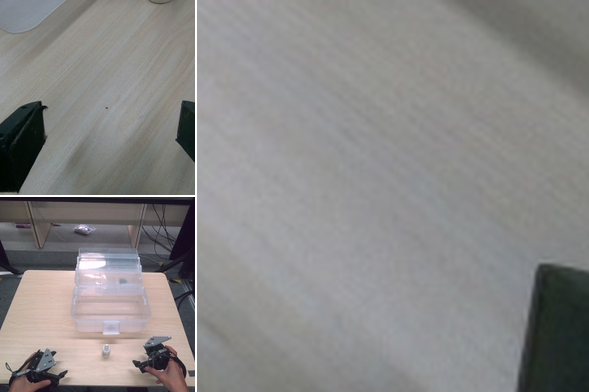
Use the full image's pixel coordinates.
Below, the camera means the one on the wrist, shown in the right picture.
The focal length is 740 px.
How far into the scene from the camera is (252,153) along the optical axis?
147mm

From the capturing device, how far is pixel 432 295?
144mm

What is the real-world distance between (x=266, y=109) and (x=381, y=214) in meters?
0.032

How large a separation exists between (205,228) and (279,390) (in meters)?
0.034

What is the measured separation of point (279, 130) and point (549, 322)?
72 mm

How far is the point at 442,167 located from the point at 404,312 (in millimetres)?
31

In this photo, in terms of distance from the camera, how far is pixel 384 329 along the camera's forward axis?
0.139 meters

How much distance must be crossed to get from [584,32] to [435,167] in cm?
4.5

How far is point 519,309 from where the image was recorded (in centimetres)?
14.7

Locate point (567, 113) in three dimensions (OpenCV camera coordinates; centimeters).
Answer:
(3.3, -1.6, 16.4)

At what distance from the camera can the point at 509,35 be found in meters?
0.168

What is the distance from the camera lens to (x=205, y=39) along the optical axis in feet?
0.506

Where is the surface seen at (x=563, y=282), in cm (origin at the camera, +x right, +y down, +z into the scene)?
(2.0, 1.1, 9.8)

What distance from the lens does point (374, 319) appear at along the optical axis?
140mm

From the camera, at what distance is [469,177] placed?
0.155 m

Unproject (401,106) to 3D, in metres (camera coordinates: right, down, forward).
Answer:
(0.001, -0.018, 0.157)

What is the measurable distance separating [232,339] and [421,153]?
0.053 metres

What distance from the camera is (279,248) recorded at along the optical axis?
0.141 m
